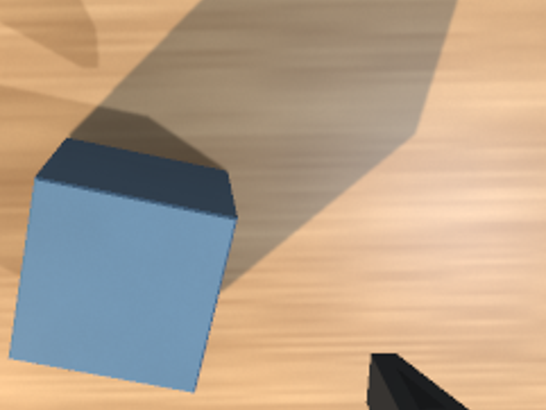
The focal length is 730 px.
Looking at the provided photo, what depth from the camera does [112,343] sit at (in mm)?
176

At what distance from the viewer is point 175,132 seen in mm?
211

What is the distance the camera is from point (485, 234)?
0.231 metres

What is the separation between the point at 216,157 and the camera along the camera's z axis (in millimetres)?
215

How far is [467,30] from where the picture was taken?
8.39 inches

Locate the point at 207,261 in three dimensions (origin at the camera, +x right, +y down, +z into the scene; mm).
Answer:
(-16, 13, 173)

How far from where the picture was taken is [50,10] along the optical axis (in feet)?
0.650

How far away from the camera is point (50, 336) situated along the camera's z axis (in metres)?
0.174

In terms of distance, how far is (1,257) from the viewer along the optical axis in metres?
0.216
